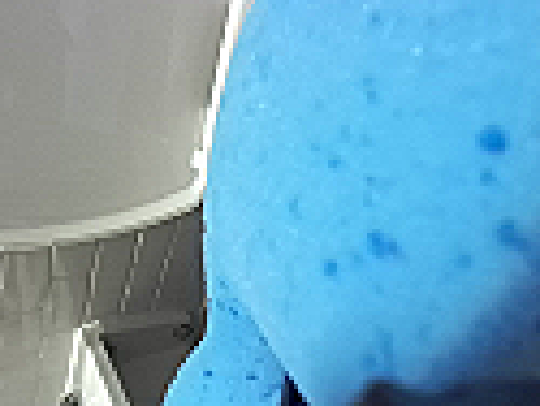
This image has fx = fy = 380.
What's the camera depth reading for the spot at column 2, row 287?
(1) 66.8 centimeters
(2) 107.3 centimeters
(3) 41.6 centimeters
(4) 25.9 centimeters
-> 1
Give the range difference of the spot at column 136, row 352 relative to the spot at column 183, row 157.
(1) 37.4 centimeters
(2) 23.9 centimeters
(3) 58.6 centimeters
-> 3
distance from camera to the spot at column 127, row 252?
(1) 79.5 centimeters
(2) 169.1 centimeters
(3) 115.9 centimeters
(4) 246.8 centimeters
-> 1
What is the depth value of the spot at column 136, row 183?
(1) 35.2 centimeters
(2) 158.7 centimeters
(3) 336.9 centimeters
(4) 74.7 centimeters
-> 1
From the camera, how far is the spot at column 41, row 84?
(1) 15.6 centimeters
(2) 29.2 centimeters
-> 2
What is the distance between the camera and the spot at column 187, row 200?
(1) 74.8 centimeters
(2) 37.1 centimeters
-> 2
